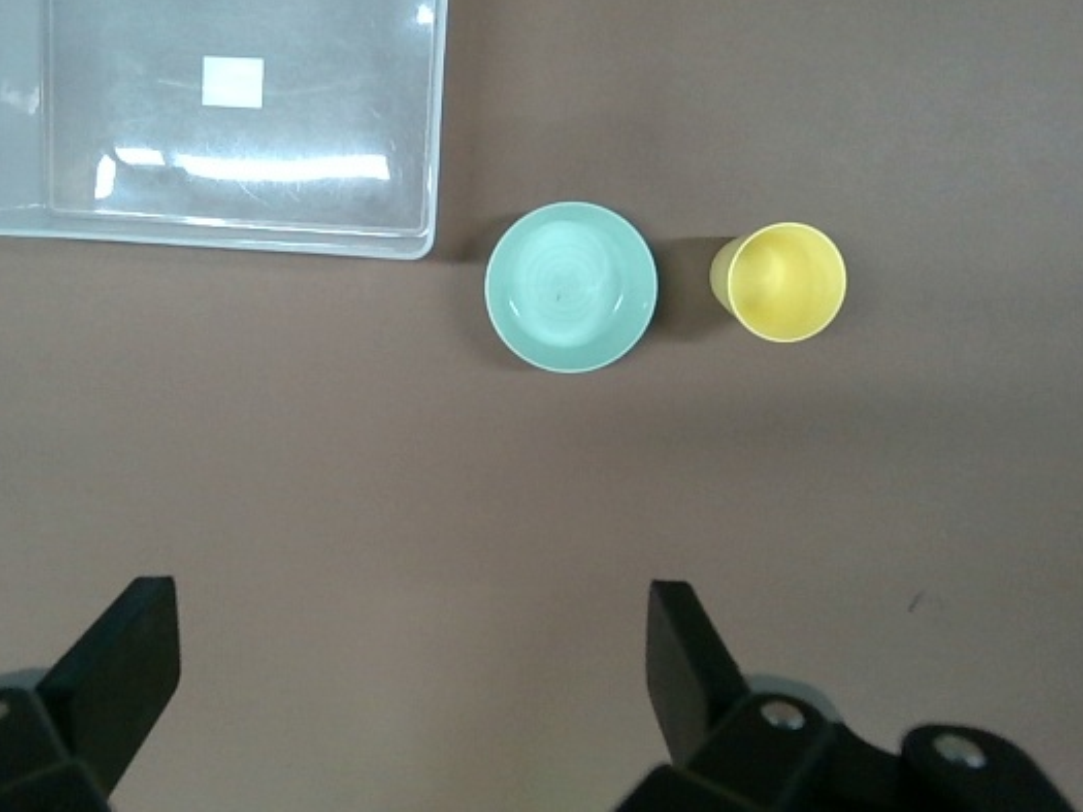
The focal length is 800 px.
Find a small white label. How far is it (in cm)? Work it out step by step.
Pixel: (234, 79)
Edge pixels: (203, 82), (263, 82)
Span in pixels = 263 - 203 = 60 px
Physical span: about 4.5 cm
Distance from the camera = focal length * physical span / span in pixels = 800 * 4.5 / 60 = 60.0 cm
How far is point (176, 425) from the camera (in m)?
0.629
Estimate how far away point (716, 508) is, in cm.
62.1
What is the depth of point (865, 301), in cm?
59.5
